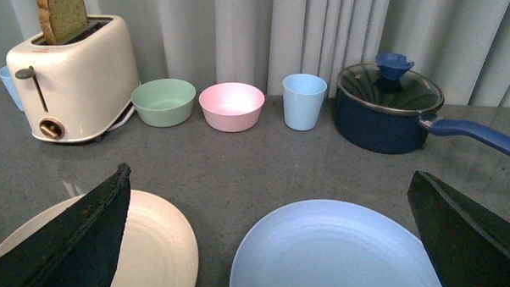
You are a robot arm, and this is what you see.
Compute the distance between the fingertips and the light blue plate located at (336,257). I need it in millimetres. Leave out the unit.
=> 334
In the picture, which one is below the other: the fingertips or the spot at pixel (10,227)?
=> the spot at pixel (10,227)
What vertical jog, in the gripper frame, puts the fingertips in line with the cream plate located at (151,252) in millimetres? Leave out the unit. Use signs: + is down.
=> +262
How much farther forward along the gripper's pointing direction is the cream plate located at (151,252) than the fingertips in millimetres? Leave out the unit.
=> 166
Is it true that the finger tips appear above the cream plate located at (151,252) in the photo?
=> yes
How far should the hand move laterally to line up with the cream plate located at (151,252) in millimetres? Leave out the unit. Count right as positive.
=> -107
